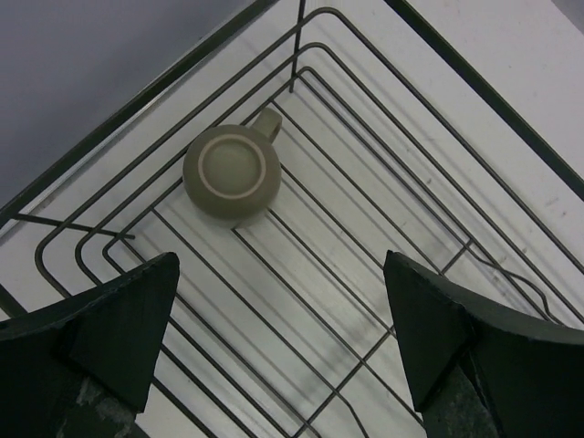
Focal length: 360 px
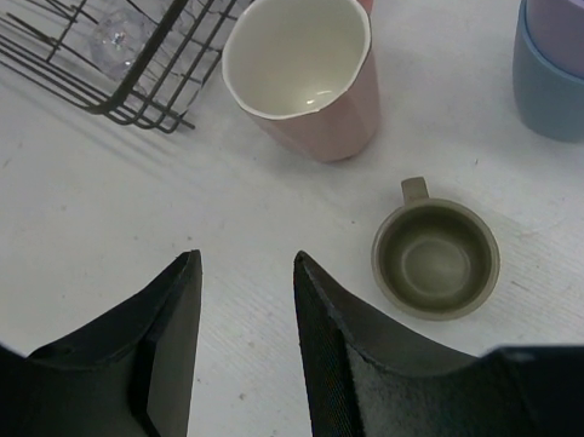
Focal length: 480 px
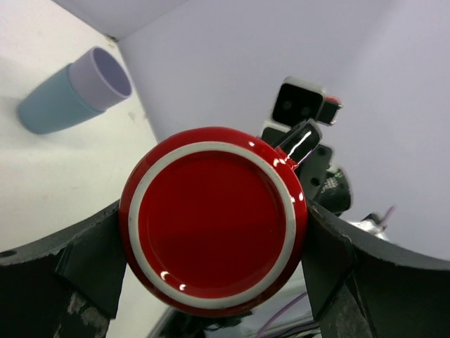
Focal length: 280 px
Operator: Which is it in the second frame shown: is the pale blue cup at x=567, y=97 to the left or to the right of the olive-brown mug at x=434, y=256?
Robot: Right.
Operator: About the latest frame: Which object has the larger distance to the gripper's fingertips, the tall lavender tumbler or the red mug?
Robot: The tall lavender tumbler.
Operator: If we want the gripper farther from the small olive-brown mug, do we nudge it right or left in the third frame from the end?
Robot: Right.
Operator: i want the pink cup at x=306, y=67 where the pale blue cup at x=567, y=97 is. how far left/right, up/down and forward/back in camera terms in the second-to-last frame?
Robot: 11.6 centimeters right, then 3.6 centimeters down, then 8.3 centimeters back.
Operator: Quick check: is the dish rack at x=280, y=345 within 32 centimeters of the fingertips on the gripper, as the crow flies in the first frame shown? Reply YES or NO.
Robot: YES.
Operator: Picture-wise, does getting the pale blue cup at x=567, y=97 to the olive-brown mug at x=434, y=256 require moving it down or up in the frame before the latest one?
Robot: Down.
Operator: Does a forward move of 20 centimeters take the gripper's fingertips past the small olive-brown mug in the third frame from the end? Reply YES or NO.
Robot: YES.
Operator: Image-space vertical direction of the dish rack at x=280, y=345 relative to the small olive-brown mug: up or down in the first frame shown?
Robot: Down.
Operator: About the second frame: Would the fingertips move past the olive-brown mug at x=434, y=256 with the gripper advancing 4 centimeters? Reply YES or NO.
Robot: NO.
